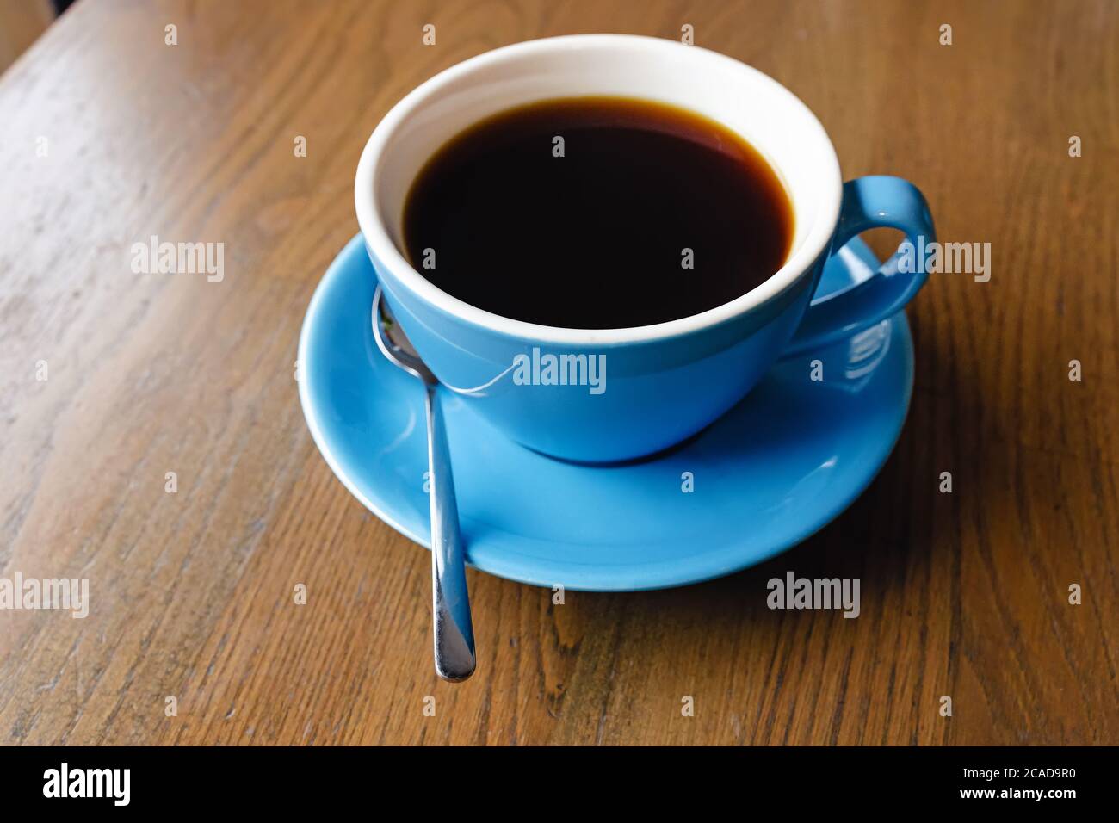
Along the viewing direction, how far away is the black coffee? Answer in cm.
36.4 cm, roughly.
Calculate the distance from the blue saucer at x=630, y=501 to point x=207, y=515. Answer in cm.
Somewhere around 10.4 cm.
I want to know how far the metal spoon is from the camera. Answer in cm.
Roughly 33.4 cm from the viewpoint.
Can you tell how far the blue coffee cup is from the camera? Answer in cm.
Roughly 31.3 cm from the viewpoint.
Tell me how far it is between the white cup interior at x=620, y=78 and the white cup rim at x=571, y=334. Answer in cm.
9.6 cm
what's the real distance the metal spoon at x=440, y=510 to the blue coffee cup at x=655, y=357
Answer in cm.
My estimate is 6.1 cm.
